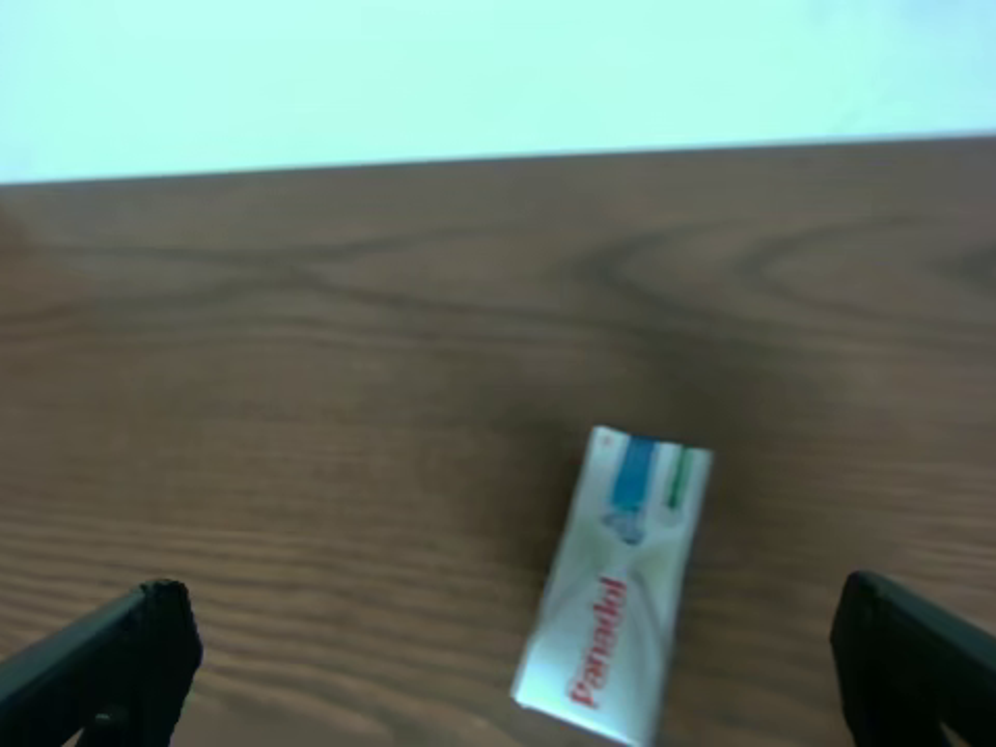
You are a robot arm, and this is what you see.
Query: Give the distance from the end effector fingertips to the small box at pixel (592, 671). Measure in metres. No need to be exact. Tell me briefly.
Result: approx 0.18 m
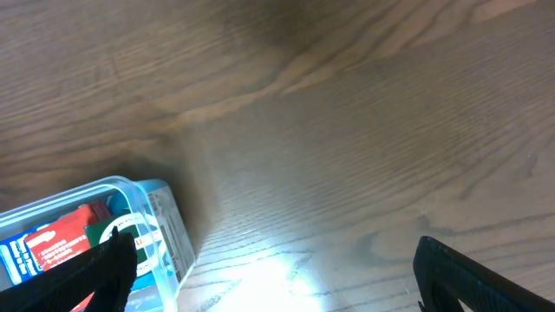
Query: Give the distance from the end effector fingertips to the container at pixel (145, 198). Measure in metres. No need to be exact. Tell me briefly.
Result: approx 0.19 m
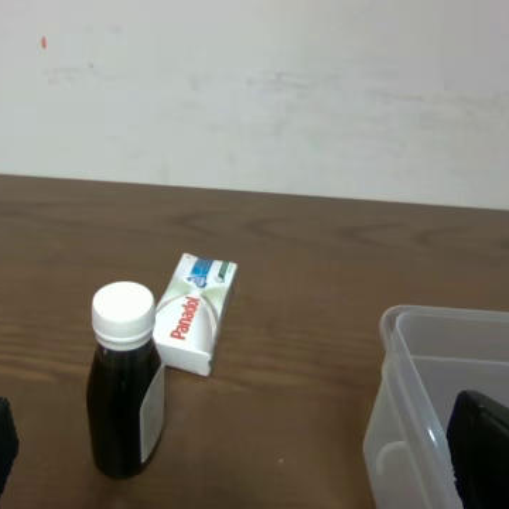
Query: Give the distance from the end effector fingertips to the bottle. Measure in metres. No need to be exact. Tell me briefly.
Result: approx 0.14 m
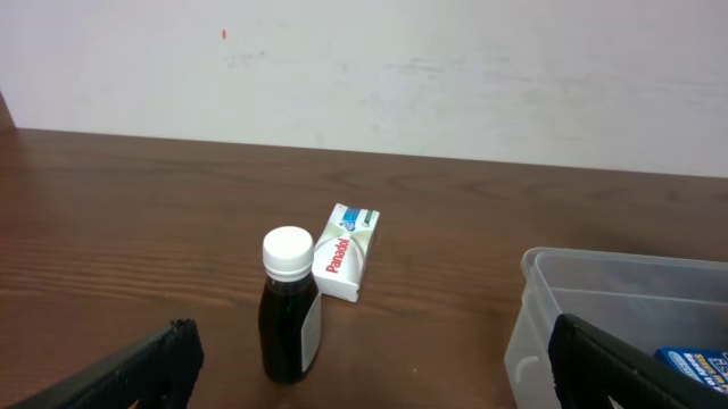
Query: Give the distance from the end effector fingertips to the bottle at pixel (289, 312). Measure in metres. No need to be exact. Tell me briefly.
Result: approx 0.14 m
